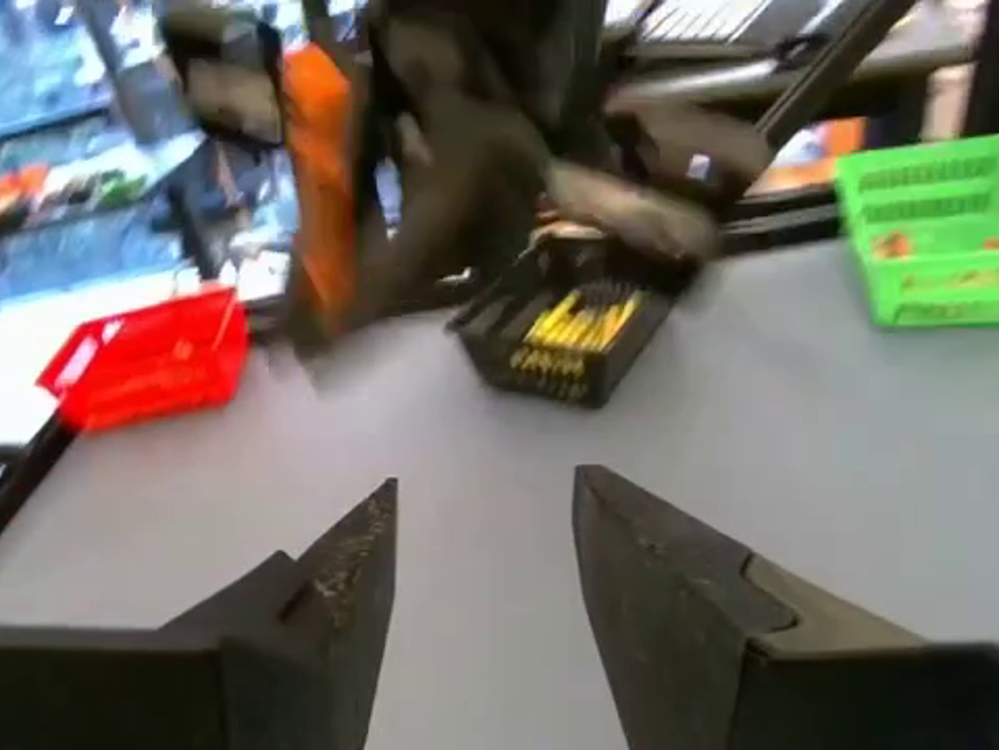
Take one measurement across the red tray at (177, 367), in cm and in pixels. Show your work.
True size ≈ 15.4 cm
Opposite edges: (46, 391), (245, 338)
Size in pixels = √((245 - 46)² + (391 - 338)²) = 206 px
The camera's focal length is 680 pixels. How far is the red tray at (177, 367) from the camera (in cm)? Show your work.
Distance = focal length · true size / size in pixels = 680 · 15.4 / 206 = 50.8 cm
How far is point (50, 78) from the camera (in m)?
2.972
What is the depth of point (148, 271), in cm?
343.9
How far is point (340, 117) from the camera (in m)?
0.183
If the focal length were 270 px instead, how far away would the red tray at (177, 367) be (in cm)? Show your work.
Distance = focal length · true size / size in pixels = 270 · 15.4 / 206 = 20.2 cm
